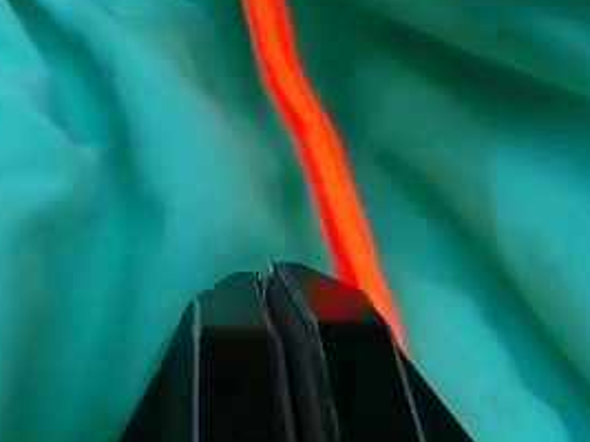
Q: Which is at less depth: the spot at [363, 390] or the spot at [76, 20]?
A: The spot at [363, 390]
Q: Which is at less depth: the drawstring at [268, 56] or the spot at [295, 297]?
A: The spot at [295, 297]
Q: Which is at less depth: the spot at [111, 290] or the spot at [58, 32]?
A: The spot at [111, 290]
